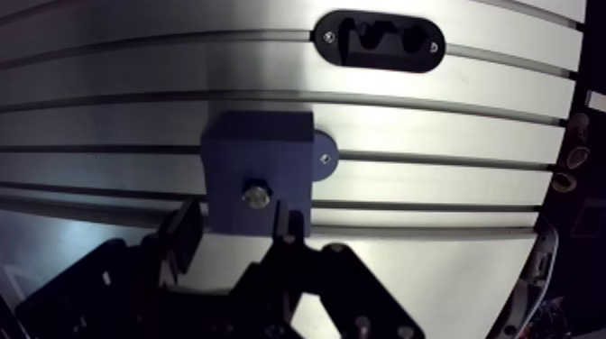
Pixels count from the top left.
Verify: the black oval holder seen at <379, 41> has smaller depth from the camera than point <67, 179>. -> Yes
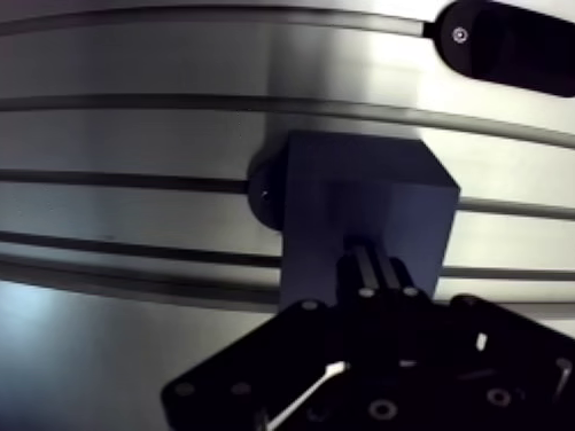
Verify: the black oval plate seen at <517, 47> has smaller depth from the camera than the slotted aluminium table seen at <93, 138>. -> Yes
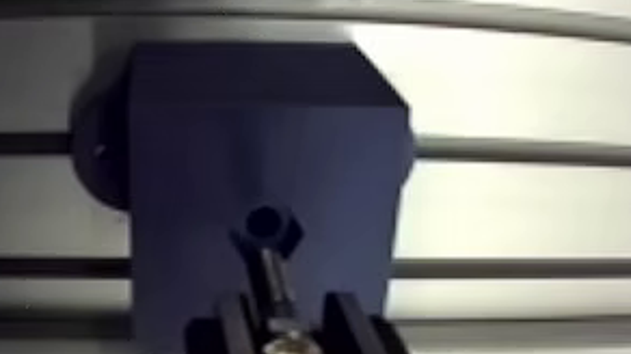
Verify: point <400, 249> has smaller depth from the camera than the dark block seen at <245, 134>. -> No
